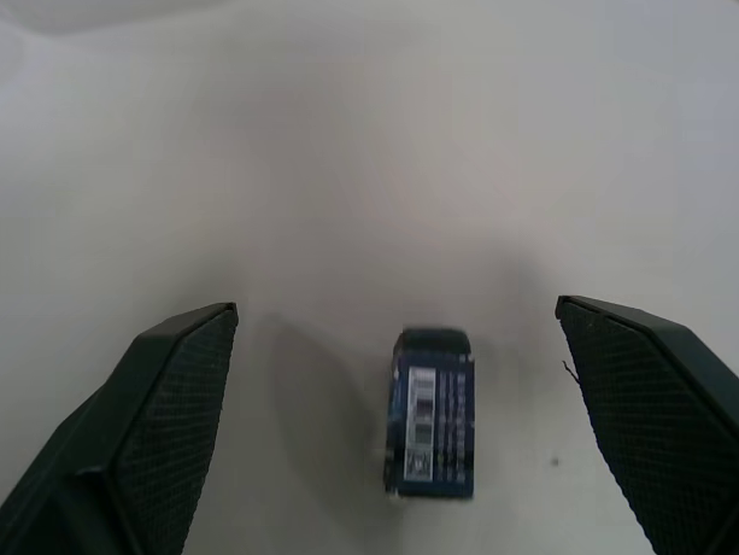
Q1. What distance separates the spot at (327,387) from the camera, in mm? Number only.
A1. 102

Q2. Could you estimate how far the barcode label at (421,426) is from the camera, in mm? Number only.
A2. 87

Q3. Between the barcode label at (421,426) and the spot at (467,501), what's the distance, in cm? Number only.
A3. 1.5

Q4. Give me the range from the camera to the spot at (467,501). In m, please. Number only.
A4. 0.084

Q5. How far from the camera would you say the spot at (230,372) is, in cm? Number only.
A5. 10.1

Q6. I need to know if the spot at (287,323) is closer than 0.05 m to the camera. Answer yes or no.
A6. no

